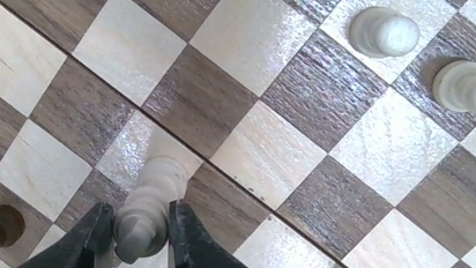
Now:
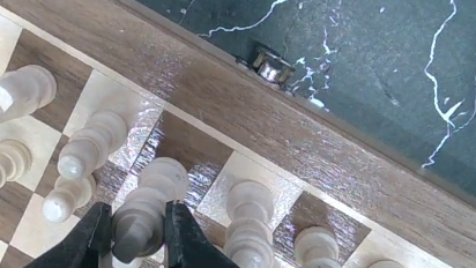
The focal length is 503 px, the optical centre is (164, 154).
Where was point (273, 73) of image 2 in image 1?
out of view
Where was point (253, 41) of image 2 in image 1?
out of view
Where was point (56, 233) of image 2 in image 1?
[258, 31]
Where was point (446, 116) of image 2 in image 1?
out of view
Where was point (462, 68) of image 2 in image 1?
out of view
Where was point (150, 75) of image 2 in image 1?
out of view
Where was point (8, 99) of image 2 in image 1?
out of view
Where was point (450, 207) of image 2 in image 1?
out of view
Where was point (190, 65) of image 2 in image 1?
out of view
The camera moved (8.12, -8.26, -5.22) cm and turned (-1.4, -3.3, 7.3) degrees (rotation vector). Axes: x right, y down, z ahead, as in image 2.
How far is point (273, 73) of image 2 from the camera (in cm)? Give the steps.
In image 1: out of view, so can't triangulate
Depth by eye ≈ 18.8 cm
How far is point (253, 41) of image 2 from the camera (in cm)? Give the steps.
In image 1: out of view, so can't triangulate
Depth by eye ≈ 19.9 cm
